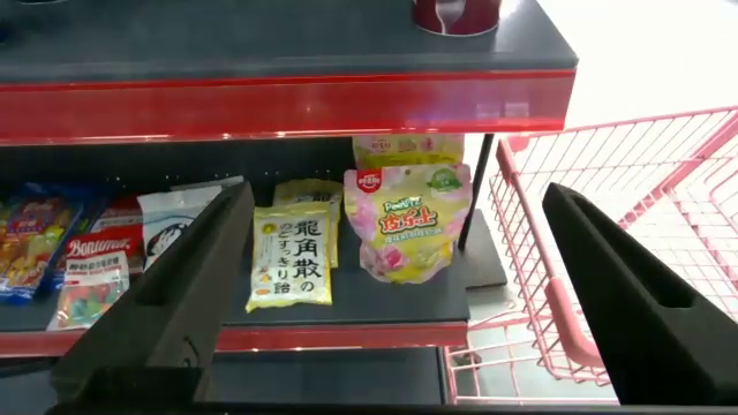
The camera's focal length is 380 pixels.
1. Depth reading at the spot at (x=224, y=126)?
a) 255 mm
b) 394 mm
a) 255 mm
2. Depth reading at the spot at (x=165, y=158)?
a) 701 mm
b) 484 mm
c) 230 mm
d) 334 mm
a) 701 mm
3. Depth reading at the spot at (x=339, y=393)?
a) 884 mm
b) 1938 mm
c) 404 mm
a) 884 mm
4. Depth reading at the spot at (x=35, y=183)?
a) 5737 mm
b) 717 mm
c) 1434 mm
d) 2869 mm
b) 717 mm
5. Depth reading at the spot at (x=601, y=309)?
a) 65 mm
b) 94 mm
b) 94 mm
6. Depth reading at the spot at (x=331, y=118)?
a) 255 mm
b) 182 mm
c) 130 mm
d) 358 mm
a) 255 mm
